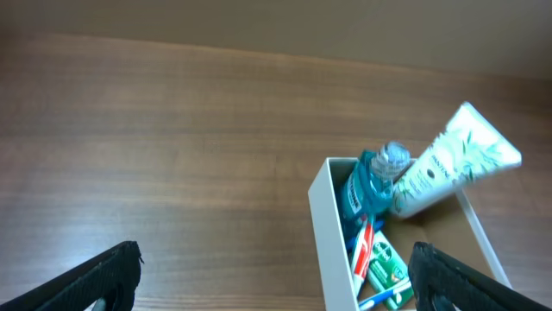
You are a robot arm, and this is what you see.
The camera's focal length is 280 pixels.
The gap between the jaw tips and the blue mouthwash bottle near (365, 194) is about 25.5 cm.
From the fingertips, the distance to the white Pantene tube near (470, 152) comes to 29.7 cm.
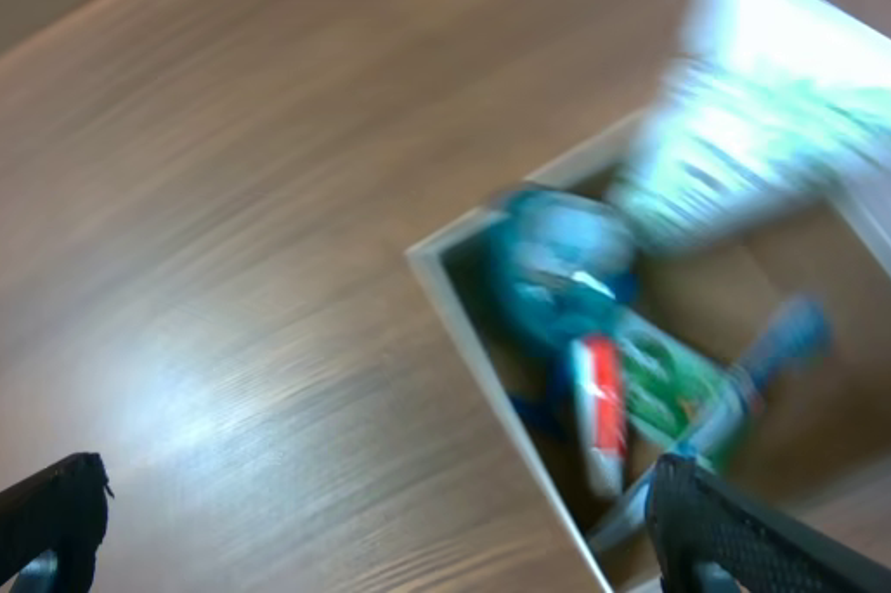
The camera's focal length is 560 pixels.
The gap between the jaw tips and the white Pantene tube near (793, 115) is about 18.8 cm.
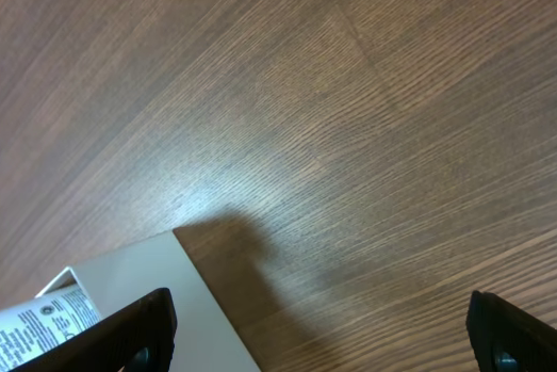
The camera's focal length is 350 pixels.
The gap between the jaw tips and the white Pantene tube near (33, 325) is about 26.0 cm.
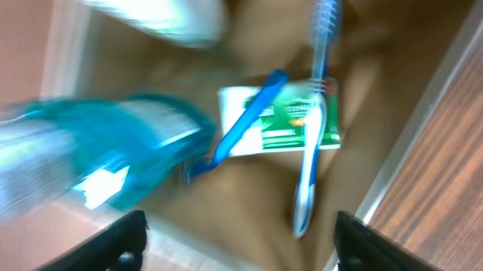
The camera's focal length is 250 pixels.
The gap between the jaw tips and the blue toothbrush near (326, 11) is about 16.1 cm.
